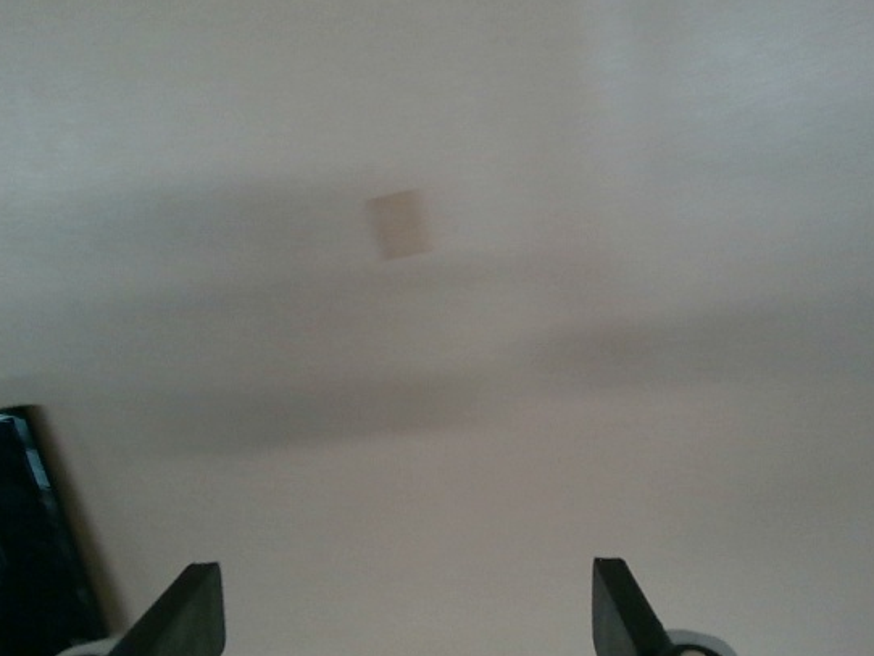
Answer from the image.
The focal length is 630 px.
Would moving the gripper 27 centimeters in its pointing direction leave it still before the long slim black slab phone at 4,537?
no
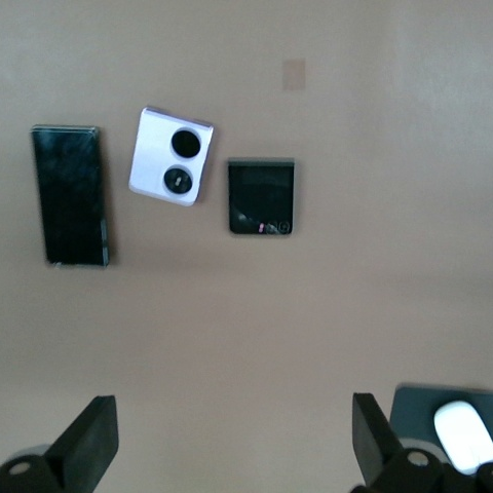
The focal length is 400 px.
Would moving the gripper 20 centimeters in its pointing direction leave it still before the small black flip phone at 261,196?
yes
